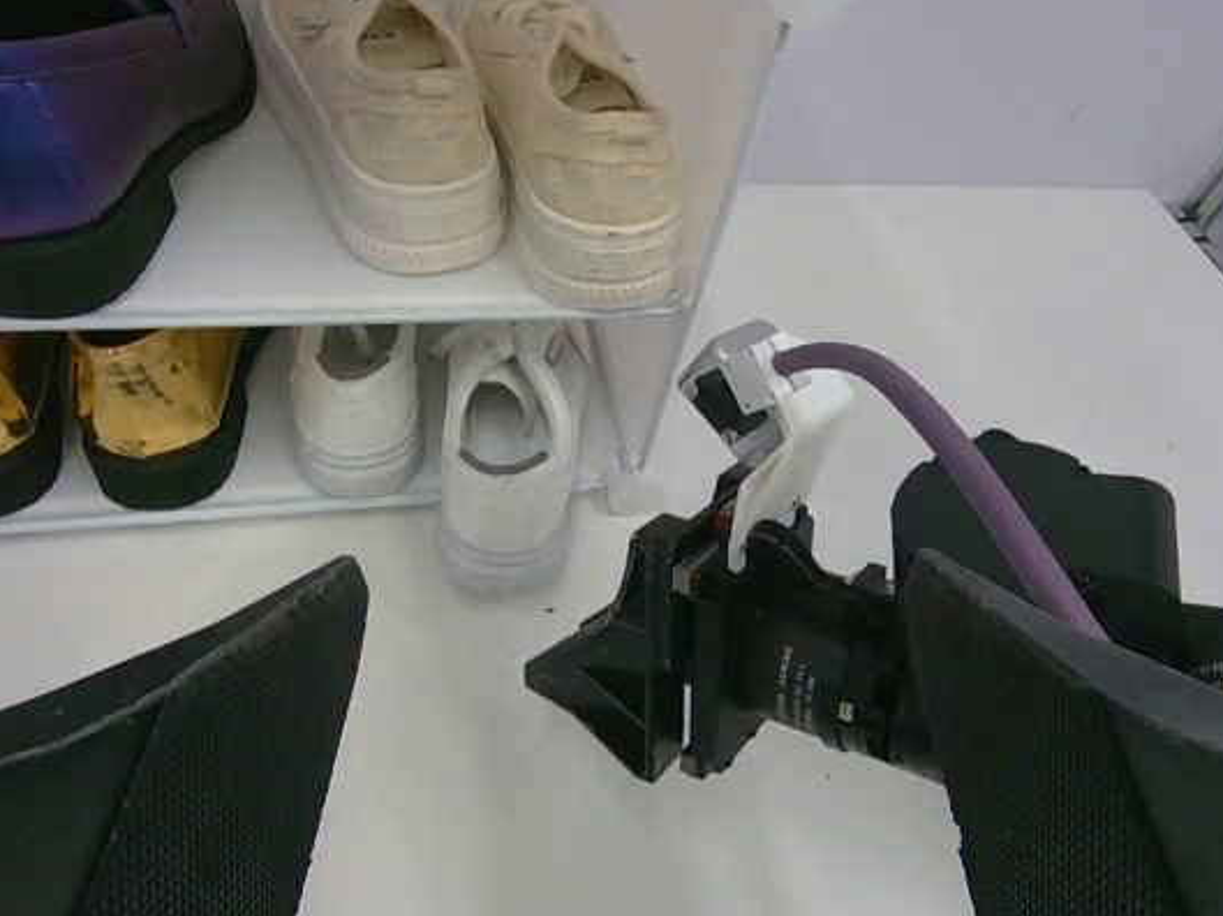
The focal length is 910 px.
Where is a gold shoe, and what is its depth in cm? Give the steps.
Location: (160, 396)
Opposite edges: (79, 418), (243, 418)
Span in pixels = 243 - 79 = 164 px
Physical span ≈ 8.0 cm
Depth = focal length · physical span / span in pixels = 910 · 8.0 / 164 = 44.4 cm
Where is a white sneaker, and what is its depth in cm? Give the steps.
Location: (357, 410)
Opposite edges: (294, 414), (416, 406)
Span in pixels = √((416 - 294)² + (414 - 406)²) = 122 px
Physical span ≈ 6.3 cm
Depth = focal length · physical span / span in pixels = 910 · 6.3 / 122 = 47.0 cm
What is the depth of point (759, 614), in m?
0.307
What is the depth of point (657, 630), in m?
0.306
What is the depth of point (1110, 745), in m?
0.083
